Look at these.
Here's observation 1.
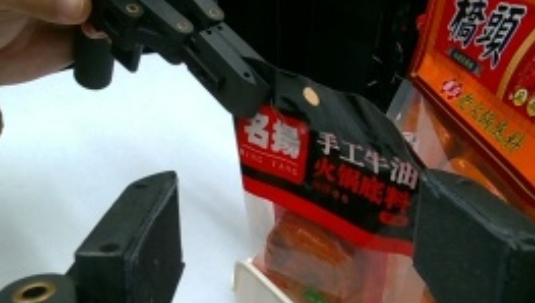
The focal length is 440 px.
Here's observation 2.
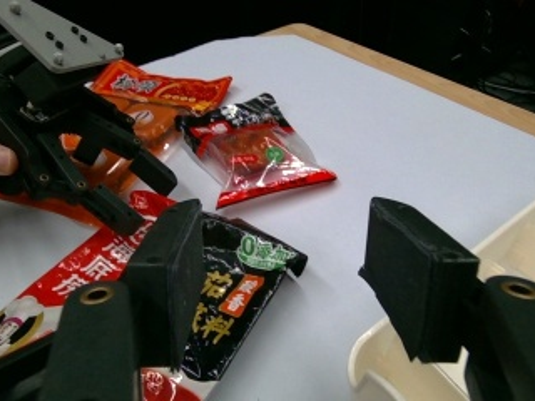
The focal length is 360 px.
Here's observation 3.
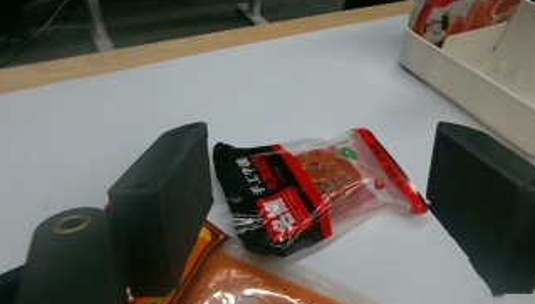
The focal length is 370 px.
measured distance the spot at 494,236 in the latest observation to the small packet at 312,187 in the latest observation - 20 cm
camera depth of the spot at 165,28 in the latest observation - 186 cm
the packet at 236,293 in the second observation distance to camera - 23 cm
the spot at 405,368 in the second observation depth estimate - 17 cm
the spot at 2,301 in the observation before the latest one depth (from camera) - 26 cm
